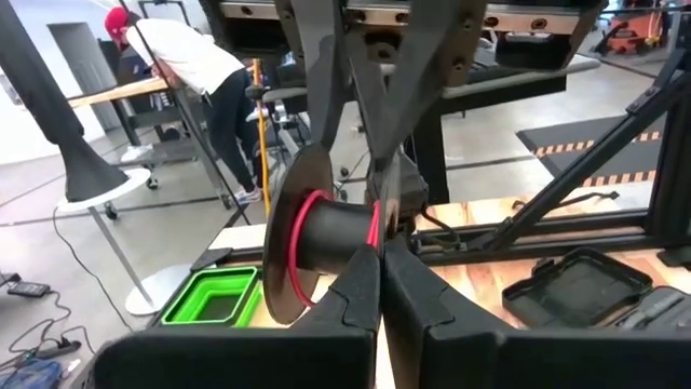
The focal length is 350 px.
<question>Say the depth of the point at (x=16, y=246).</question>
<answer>108.9in.</answer>
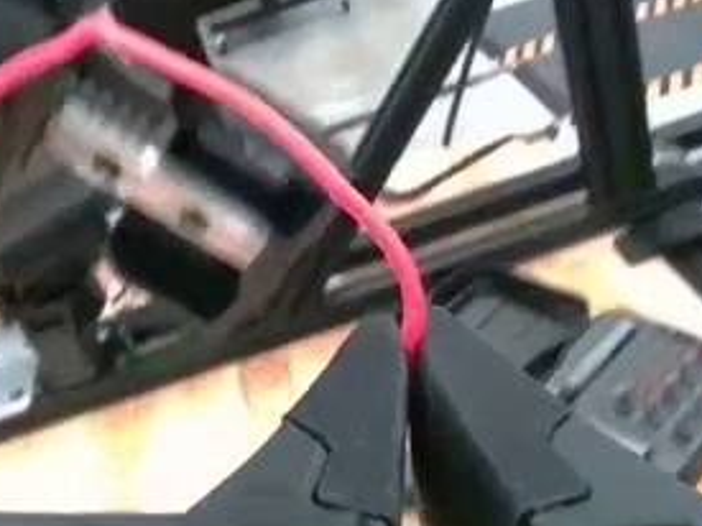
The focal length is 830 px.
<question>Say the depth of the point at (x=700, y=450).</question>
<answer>14.5in.</answer>
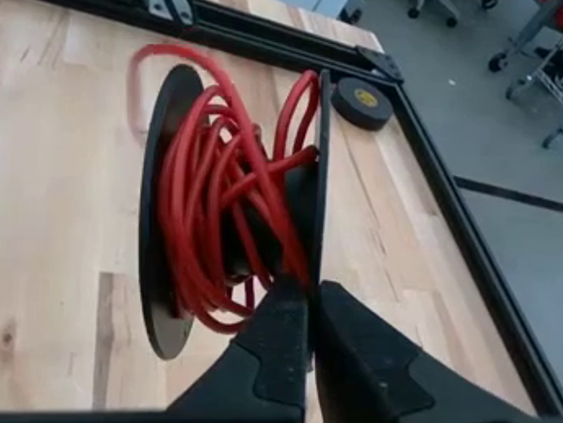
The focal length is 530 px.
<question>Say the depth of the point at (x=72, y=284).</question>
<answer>13.4in.</answer>
